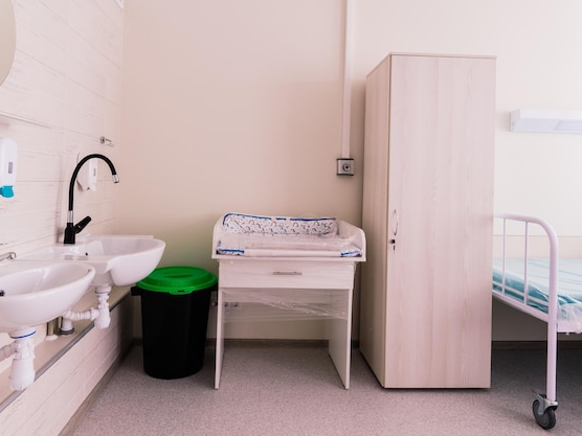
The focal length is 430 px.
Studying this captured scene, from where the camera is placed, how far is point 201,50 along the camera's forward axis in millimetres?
2677

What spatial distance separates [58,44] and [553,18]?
2.92 m

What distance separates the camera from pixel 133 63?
2.66 meters

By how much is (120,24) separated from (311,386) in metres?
2.39

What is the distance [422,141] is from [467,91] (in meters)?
0.34

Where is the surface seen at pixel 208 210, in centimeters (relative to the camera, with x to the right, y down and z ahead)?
(-52, -5, 271)

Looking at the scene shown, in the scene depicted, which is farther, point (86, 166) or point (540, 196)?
point (540, 196)

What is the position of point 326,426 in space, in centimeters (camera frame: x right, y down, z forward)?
(16, 93, 190)

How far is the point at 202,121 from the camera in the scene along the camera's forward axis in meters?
2.69

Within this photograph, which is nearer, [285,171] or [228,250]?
[228,250]

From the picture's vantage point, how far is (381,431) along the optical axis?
1864mm

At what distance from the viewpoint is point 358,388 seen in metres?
2.24

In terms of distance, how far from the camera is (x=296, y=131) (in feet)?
8.96

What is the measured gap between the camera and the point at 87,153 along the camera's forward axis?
2.18 m

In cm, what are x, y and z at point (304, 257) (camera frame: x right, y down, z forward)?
(6, 20, 210)

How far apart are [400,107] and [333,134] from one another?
637 mm

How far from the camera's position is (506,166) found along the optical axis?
9.10ft

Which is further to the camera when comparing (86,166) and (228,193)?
(228,193)

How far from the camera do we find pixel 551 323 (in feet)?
6.10

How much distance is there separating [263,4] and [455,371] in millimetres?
2429

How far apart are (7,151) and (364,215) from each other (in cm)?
187
